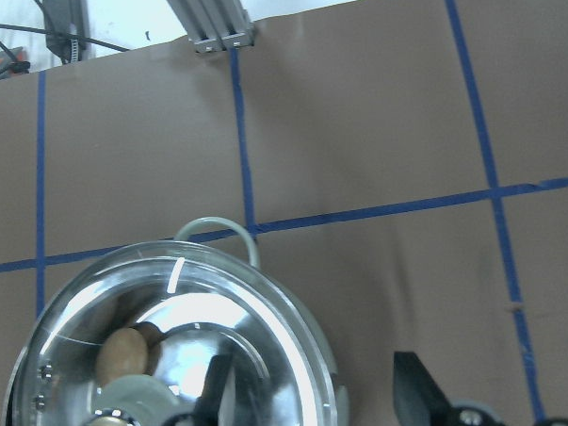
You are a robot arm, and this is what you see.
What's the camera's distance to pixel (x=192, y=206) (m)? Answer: about 0.465 m
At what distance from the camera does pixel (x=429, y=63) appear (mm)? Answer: about 449 mm
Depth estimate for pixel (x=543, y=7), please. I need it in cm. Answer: about 43.9 cm
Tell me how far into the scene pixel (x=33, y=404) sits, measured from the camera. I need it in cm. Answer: about 32.9 cm
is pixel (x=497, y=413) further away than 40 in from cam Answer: no
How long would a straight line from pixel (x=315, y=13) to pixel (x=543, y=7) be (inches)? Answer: about 9.2 in
